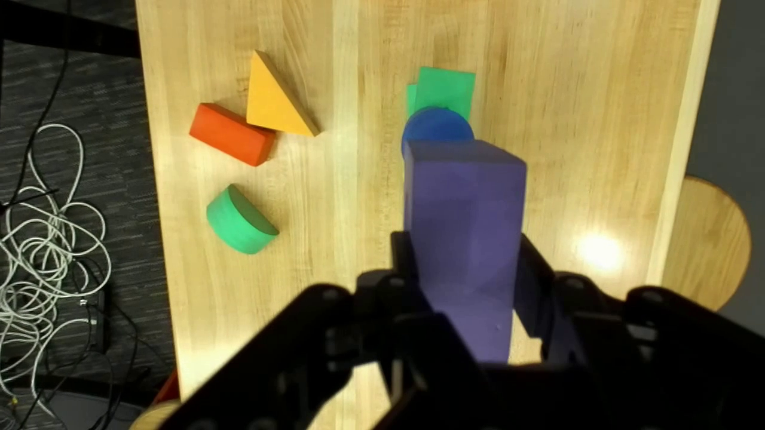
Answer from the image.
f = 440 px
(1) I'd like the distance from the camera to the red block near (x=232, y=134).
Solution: approximately 0.453 metres
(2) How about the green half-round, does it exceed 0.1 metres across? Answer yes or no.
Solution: no
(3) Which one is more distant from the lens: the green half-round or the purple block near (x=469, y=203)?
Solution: the green half-round
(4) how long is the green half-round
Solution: approximately 0.077 metres
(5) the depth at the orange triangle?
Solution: approximately 0.446 metres
